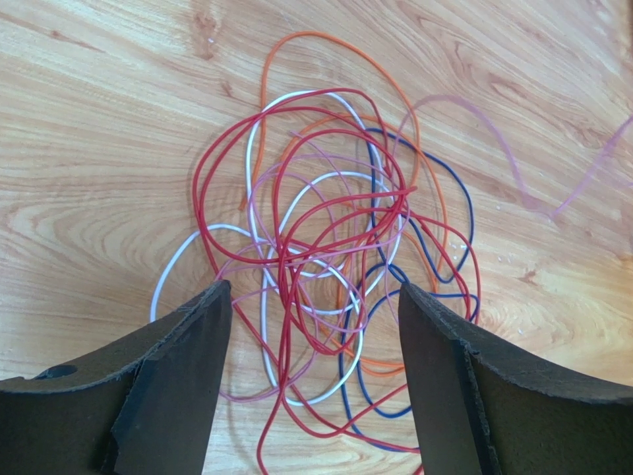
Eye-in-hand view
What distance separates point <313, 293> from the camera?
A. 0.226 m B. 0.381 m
A
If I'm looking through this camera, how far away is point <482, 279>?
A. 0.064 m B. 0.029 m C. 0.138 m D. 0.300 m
D
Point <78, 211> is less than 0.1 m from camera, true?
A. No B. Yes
A
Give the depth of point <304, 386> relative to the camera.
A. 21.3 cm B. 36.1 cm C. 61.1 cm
A
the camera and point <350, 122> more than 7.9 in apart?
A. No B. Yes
B
